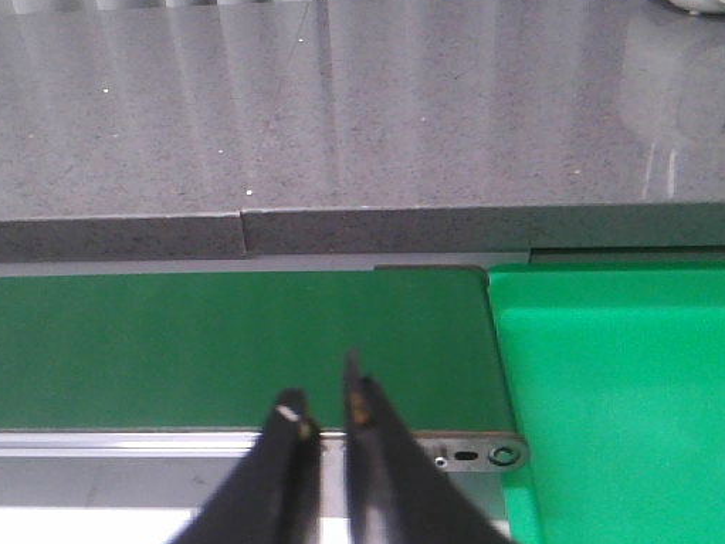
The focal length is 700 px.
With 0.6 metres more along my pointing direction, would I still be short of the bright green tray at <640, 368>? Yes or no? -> No
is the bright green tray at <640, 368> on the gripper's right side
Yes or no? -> Yes
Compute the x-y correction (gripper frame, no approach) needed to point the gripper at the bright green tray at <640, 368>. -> 0.225 metres right, 0.186 metres down
